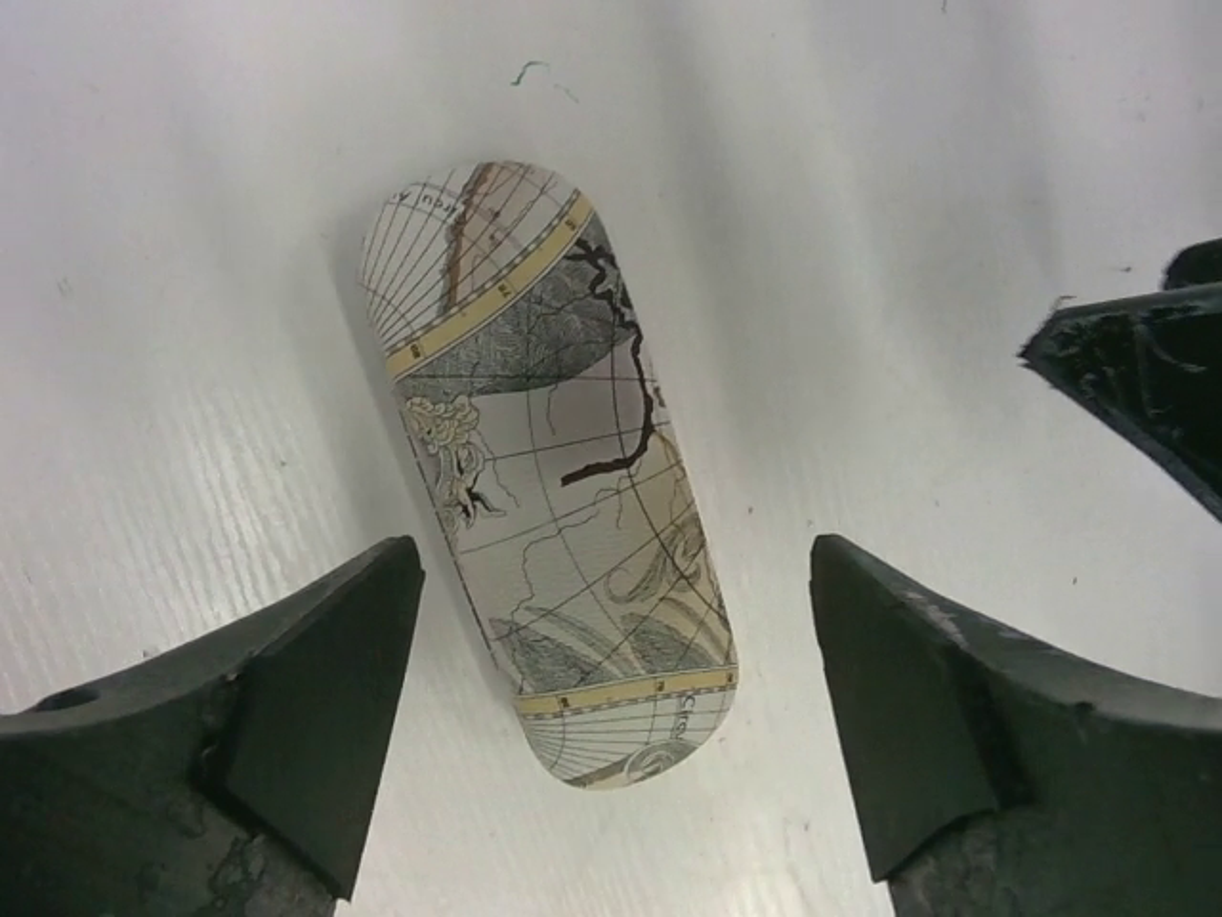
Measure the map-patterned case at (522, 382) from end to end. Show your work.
Real size ~ 15.5 cm
Edge pixels: (456, 168), (647, 779)
Size in pixels = sqrt((647 - 456)**2 + (779 - 168)**2) = 640 px
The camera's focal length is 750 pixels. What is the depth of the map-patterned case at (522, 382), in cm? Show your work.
Distance = focal length * real size / size in pixels = 750 * 15.5 / 640 = 18.2 cm
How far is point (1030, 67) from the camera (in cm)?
23.2
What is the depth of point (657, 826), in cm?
22.4
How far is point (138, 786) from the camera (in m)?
0.063
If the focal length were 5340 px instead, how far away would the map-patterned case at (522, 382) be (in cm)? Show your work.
Distance = focal length * real size / size in pixels = 5340 * 15.5 / 640 = 129.3 cm
